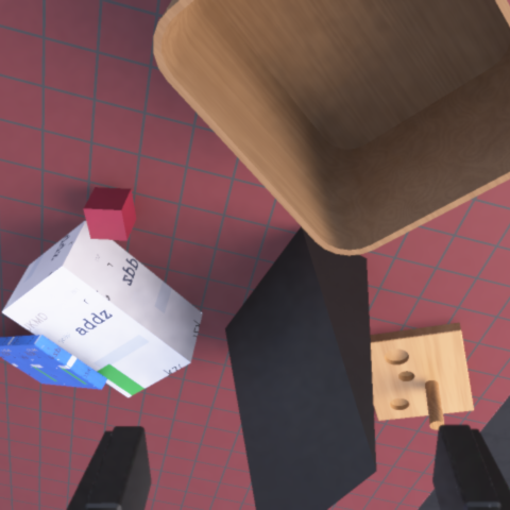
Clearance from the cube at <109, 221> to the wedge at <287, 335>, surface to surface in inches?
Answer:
3.9 inches
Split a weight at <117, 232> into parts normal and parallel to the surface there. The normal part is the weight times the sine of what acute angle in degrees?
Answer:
90 degrees
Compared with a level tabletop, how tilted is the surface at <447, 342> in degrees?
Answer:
0 degrees
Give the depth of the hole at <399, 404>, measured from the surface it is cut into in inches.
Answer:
0.2 inches
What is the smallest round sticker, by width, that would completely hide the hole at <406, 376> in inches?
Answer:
0.5 inches
